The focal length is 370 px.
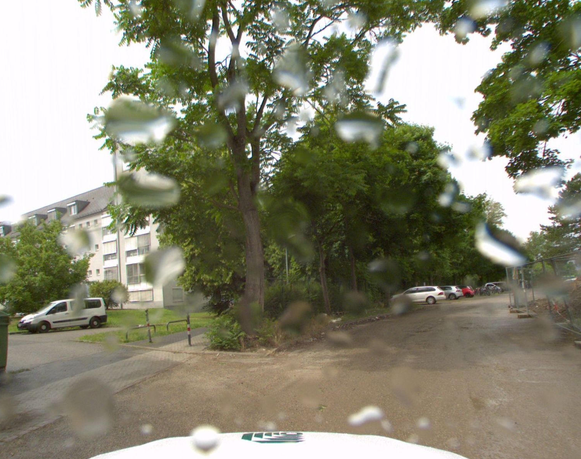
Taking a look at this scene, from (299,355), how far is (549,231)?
236ft

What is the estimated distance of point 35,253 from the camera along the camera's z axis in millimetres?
27016

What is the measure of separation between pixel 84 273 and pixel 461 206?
27306 millimetres

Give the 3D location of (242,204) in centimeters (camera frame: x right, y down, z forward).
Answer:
(-129, -61, 994)

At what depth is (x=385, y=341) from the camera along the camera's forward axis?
9.90 meters

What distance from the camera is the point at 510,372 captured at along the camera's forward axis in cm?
615

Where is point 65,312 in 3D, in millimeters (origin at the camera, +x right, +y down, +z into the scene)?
(-13507, 4804, 21018)

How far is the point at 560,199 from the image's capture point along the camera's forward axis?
6327 centimetres

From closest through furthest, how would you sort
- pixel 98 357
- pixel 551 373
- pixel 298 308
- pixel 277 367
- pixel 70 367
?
pixel 551 373
pixel 277 367
pixel 70 367
pixel 98 357
pixel 298 308

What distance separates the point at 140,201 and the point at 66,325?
51.8ft

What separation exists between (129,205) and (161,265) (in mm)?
31483

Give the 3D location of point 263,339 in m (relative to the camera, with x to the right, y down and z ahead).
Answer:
(-0.70, 2.75, 9.13)

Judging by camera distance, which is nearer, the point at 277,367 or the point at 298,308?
the point at 277,367

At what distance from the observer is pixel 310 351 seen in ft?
29.2

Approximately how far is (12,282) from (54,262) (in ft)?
10.6

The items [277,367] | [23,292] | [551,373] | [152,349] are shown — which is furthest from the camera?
[23,292]

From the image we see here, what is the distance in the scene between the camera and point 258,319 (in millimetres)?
9499

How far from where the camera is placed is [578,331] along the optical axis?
9.80m

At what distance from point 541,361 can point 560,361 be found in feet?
0.98

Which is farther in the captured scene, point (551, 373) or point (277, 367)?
point (277, 367)

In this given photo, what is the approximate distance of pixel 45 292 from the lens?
27535 millimetres

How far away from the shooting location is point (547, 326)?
11.0m
